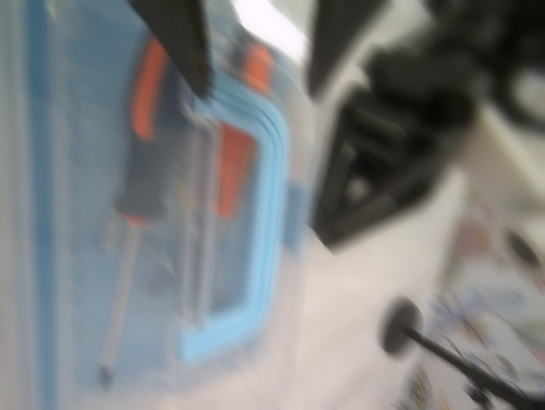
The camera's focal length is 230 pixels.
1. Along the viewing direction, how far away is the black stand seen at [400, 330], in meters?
0.46
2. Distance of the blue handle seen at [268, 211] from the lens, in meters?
0.13
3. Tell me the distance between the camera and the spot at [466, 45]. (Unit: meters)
0.15
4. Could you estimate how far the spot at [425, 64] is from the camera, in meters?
0.14
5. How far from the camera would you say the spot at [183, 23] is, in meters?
0.07
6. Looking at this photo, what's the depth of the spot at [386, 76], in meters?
0.14
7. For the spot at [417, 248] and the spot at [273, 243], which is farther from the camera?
spot at [417, 248]
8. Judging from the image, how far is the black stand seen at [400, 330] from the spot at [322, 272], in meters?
0.26
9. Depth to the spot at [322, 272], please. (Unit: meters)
0.34
